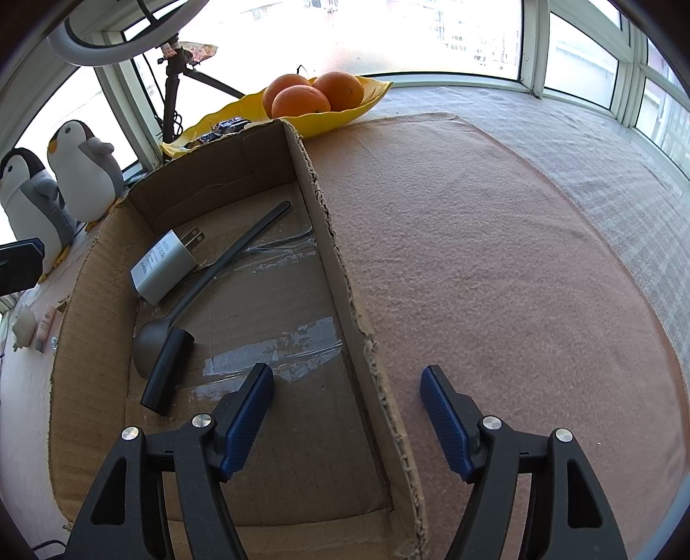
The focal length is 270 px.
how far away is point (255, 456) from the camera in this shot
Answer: 10.3 centimeters
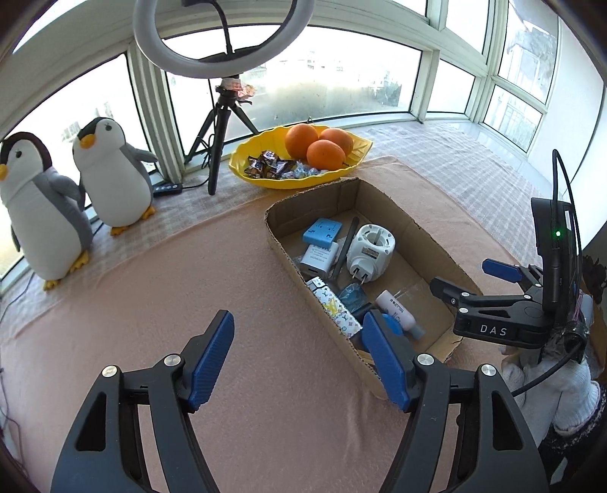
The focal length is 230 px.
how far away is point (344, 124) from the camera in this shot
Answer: 59.9 centimeters
